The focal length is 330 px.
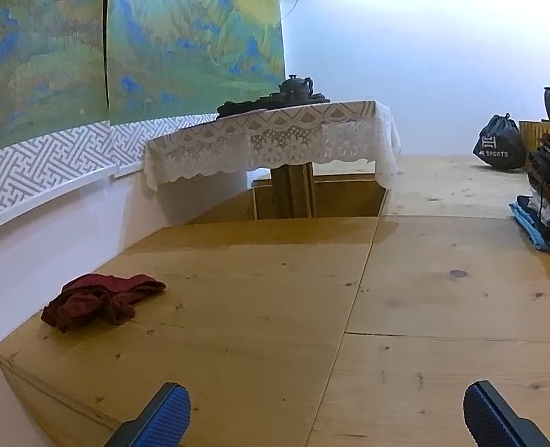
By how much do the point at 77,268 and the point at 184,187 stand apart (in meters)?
0.508

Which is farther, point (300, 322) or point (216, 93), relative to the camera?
point (216, 93)

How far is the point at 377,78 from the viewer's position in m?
1.808

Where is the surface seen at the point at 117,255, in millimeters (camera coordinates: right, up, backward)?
(-435, -69, -835)

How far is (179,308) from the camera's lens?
49.0cm

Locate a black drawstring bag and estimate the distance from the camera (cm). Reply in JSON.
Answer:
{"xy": [503, 143], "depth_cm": 122.1}

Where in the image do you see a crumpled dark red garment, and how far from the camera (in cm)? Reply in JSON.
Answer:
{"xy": [102, 300], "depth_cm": 47.4}

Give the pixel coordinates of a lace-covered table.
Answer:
(273, 138)

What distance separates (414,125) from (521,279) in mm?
1636

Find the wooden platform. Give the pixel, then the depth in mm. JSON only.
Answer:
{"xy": [386, 299], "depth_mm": 413}

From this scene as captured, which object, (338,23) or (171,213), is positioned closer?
(171,213)

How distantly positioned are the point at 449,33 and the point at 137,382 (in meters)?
2.157

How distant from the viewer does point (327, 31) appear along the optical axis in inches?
71.88

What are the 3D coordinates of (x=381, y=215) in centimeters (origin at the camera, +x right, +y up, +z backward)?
(25.8, 2.3, -78.1)

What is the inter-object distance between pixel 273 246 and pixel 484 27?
75.19 inches

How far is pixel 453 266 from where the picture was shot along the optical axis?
469mm

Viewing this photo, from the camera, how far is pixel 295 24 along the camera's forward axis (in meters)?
1.881

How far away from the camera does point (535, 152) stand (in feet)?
1.798

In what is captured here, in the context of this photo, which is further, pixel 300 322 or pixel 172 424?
pixel 300 322

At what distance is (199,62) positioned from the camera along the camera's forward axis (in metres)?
1.173

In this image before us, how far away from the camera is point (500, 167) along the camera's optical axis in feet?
4.177
